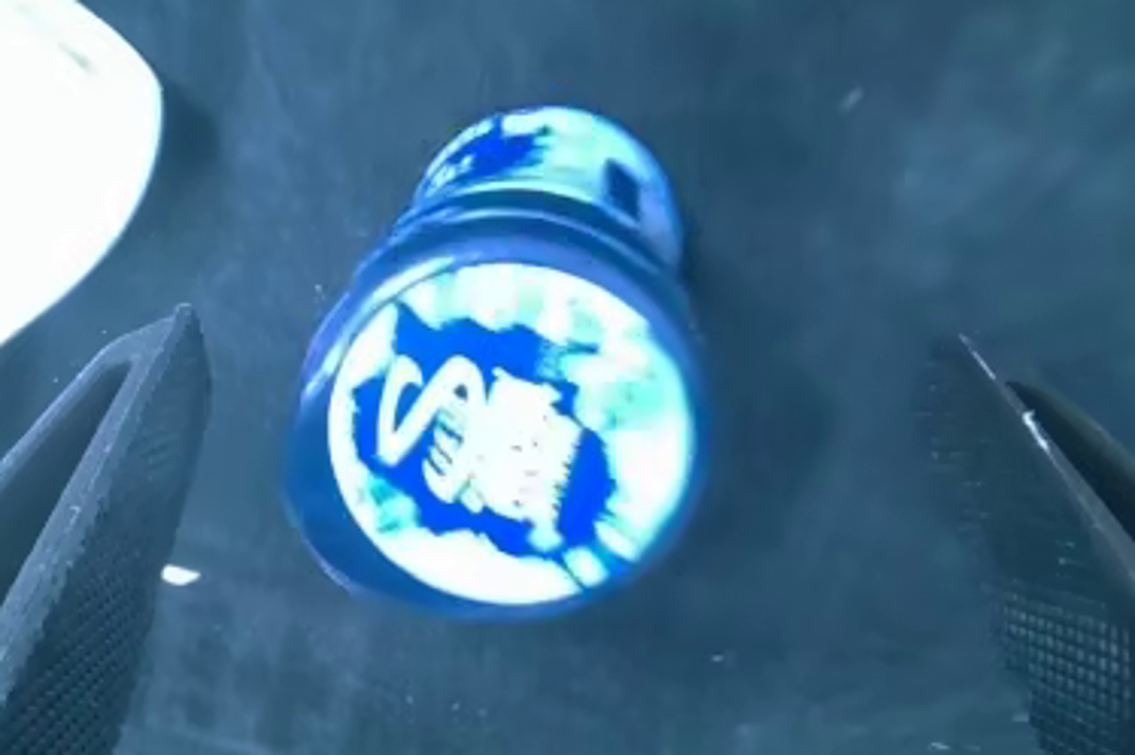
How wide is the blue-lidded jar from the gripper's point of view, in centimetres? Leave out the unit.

4.4

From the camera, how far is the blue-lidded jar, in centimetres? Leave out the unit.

11.0

